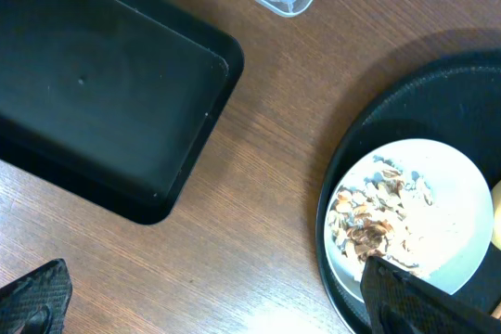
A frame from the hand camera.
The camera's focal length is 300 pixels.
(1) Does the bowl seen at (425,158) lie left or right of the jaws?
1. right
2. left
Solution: 1. right
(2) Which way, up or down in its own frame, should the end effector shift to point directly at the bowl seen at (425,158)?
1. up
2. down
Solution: 2. down
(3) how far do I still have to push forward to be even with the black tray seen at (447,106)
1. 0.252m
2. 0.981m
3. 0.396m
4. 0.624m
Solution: 1. 0.252m
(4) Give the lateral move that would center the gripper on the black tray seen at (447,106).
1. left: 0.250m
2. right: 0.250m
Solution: 2. right: 0.250m
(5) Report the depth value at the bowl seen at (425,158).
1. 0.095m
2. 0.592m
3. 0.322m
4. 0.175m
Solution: 3. 0.322m
